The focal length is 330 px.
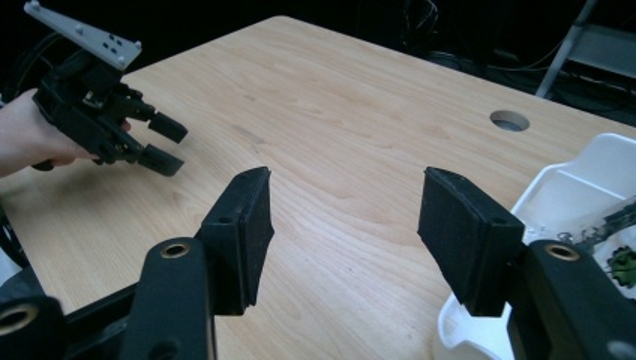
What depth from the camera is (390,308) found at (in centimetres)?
26.3

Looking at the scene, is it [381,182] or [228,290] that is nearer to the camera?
[228,290]

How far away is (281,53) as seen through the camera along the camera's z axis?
59.5 centimetres

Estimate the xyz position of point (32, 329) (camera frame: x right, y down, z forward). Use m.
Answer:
(-0.046, 0.024, 0.052)

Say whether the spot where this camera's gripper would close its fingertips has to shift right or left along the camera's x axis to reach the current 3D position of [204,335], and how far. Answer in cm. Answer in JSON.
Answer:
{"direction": "left", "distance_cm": 2.6}

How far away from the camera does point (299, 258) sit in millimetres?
297

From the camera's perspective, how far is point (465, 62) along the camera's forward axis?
70.25 inches

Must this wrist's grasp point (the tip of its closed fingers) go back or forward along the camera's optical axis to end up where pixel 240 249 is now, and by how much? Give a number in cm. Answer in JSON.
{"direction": "back", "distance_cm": 4.0}

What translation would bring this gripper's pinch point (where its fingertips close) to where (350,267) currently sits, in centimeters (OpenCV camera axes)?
(2.0, 7.1, 17.6)

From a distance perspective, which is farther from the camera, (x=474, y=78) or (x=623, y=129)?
(x=474, y=78)

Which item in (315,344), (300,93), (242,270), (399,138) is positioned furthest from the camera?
(300,93)

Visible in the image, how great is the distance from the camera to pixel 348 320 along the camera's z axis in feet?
0.844

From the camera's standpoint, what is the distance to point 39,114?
288mm

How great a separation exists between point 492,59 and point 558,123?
5.399ft

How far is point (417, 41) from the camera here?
1.774 m

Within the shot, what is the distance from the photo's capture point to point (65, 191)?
36.7 cm

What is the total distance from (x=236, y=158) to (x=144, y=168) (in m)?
0.109

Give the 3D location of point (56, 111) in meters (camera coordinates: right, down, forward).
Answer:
(-0.224, -0.058, 0.277)

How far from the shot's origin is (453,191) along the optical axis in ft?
0.277

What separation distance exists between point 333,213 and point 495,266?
26.1 centimetres

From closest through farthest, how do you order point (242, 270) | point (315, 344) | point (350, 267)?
1. point (242, 270)
2. point (315, 344)
3. point (350, 267)

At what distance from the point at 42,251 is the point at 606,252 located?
1.636 ft

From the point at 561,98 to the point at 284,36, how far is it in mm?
1542

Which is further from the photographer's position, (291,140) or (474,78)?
(474,78)

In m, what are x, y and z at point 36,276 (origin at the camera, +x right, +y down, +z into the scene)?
(-0.255, 0.088, 0.294)

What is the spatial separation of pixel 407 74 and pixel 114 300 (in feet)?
1.756

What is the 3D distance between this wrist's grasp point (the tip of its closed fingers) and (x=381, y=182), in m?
0.256
